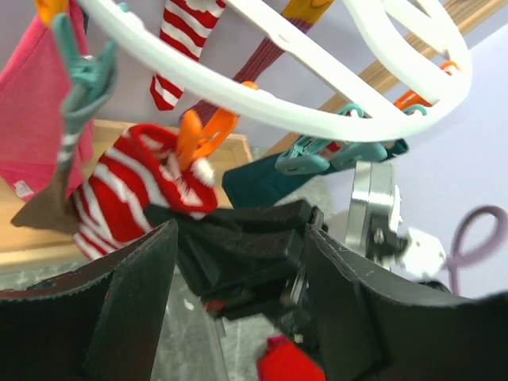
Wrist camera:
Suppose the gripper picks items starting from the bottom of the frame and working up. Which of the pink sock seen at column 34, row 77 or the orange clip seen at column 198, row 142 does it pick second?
the pink sock

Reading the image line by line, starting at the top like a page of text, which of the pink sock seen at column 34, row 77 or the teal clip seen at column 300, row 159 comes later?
the teal clip

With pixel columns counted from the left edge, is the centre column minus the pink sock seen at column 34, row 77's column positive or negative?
positive

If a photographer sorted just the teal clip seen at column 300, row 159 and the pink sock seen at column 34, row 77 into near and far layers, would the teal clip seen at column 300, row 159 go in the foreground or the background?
the foreground

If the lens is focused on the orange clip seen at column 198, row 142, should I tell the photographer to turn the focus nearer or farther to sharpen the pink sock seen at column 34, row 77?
farther

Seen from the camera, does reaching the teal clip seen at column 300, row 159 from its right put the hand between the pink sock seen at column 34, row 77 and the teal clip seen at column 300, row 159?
no

